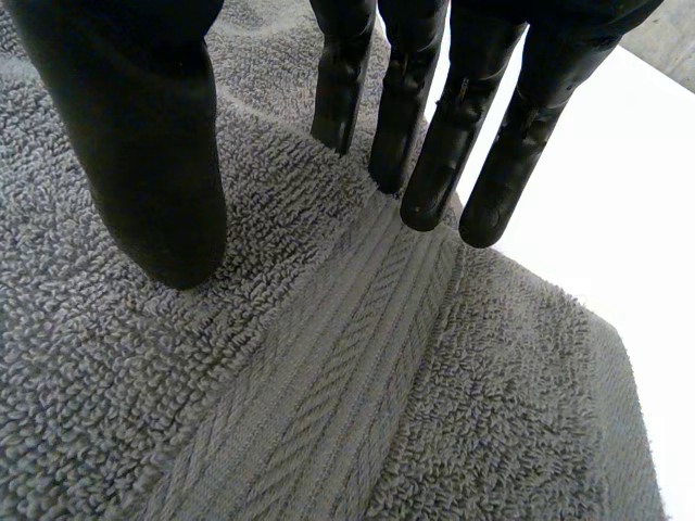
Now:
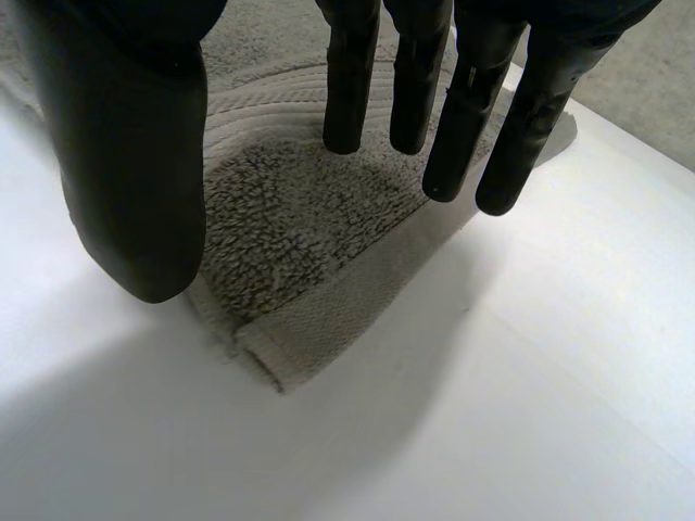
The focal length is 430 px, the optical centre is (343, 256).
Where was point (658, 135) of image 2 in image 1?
out of view
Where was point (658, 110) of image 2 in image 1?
out of view
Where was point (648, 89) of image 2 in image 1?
out of view
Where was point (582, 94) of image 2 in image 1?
out of view
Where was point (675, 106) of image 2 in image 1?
out of view
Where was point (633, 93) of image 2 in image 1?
out of view
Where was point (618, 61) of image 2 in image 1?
out of view
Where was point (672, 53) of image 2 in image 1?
out of view
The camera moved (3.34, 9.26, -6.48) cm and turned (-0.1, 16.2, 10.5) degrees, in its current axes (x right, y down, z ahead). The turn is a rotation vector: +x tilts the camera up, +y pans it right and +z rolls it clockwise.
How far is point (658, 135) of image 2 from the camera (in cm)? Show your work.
In image 1: out of view, so can't triangulate
Depth: about 54.3 cm
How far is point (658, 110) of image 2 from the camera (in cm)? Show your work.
In image 1: out of view, so can't triangulate
Depth: about 53.5 cm
